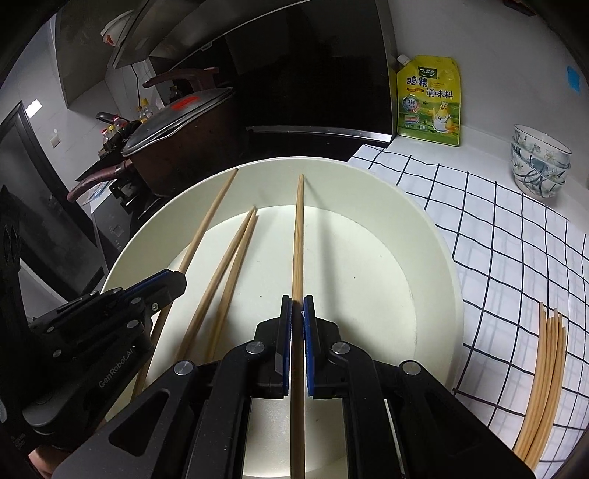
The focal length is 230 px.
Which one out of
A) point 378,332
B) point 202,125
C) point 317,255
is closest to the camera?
point 378,332

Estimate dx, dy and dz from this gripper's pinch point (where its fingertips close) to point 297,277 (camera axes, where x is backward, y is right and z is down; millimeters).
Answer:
(-8, 0, -21)

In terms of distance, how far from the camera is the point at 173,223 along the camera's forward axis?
0.23 metres

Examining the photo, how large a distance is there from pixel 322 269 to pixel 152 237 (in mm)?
187

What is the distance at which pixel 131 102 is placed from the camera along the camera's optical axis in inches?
32.74

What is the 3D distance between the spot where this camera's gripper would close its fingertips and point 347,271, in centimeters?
7.1

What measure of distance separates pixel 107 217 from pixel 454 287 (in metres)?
0.79

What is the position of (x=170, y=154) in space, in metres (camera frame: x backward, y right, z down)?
(-0.226, -0.152, -0.117)

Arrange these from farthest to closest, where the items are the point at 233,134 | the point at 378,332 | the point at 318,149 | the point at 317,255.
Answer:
the point at 318,149
the point at 233,134
the point at 317,255
the point at 378,332

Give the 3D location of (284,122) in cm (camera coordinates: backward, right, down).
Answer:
(-47.8, -2.8, -30.6)

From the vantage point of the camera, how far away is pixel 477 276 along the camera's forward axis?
0.554ft

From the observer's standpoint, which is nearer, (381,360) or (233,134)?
(381,360)

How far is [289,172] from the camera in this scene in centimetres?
22.0

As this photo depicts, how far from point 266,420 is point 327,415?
42mm

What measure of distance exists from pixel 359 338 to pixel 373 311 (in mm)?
24

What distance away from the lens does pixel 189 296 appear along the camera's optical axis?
0.673 ft

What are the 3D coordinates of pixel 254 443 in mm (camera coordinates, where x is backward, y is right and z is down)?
(-110, -28, 130)

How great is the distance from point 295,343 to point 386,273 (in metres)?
0.10

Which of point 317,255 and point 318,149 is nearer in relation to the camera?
point 317,255

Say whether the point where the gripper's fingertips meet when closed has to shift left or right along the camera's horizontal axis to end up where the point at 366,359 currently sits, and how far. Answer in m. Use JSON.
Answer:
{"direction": "right", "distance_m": 0.023}

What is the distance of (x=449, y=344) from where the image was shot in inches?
3.28

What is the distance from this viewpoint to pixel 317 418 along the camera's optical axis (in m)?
0.12

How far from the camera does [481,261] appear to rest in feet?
0.58

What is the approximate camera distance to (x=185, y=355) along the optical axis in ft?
0.53

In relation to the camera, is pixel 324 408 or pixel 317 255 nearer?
pixel 324 408

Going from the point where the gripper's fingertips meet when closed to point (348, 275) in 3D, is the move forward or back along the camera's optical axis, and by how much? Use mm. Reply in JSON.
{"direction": "forward", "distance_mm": 52}

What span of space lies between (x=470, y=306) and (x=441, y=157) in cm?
26.6
